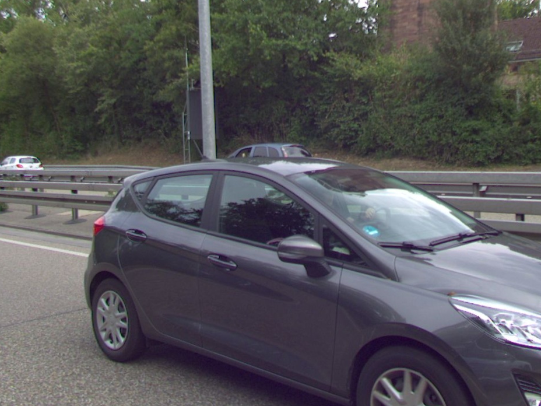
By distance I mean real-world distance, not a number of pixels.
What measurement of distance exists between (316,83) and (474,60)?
10.3 m

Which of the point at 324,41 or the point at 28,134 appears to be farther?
the point at 28,134

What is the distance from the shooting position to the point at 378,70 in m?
27.2

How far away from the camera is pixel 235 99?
3569cm

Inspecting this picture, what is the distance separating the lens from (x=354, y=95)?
93.1 ft

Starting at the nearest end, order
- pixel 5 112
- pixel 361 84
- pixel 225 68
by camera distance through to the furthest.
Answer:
pixel 361 84, pixel 225 68, pixel 5 112

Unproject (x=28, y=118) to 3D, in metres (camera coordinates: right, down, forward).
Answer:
(-23.57, -8.14, 57.41)

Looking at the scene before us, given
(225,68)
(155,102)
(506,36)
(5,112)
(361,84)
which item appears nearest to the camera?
(506,36)

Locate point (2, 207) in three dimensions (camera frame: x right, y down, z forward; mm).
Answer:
(-6619, 92, 14761)

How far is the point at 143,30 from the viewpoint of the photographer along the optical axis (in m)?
34.8

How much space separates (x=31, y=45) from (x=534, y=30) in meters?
40.7

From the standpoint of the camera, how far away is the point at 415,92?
84.0 feet

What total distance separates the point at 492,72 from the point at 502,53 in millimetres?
957

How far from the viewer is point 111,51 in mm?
42568

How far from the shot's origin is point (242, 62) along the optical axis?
30652 mm

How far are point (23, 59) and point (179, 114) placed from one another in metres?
20.3

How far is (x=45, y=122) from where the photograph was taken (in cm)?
5469

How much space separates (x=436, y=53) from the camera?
26.2 m

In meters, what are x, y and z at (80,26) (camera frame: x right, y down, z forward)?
(-13.66, -12.34, 41.62)

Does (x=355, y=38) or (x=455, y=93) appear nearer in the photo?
(x=455, y=93)

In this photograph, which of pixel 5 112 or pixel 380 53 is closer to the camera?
pixel 380 53

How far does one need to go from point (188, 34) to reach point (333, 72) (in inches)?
488

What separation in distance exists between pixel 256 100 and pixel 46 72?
73.2 feet
